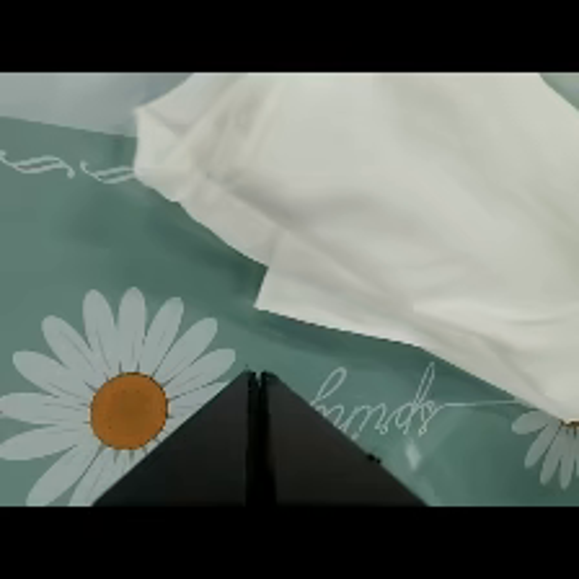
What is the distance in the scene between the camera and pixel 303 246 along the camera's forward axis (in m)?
0.338

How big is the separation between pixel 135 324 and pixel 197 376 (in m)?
0.042

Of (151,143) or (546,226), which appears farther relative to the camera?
(546,226)

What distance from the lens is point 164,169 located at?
0.304 metres

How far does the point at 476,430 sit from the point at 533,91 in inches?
8.68

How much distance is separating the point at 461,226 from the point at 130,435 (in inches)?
9.02

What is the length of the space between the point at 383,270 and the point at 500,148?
11.5 cm

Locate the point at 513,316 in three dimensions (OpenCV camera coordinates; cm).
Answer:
(15.8, 1.1, 40.1)

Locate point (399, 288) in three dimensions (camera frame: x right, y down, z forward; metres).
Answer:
(0.076, -0.007, 0.365)

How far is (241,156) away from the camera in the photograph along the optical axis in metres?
0.320

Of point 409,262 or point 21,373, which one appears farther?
point 409,262

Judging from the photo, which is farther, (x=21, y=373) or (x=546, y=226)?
(x=546, y=226)

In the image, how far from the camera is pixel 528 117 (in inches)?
15.63

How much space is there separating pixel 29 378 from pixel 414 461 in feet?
0.753

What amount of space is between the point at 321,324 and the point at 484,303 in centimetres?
11.7

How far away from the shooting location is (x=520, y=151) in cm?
39.6

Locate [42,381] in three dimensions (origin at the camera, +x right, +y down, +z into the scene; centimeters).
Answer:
(-10.4, 3.7, 28.5)

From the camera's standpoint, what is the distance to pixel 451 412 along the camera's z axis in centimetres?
38.9

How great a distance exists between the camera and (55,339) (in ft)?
0.939

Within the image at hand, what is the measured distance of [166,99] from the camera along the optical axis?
0.990 feet

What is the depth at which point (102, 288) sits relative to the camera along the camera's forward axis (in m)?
0.294
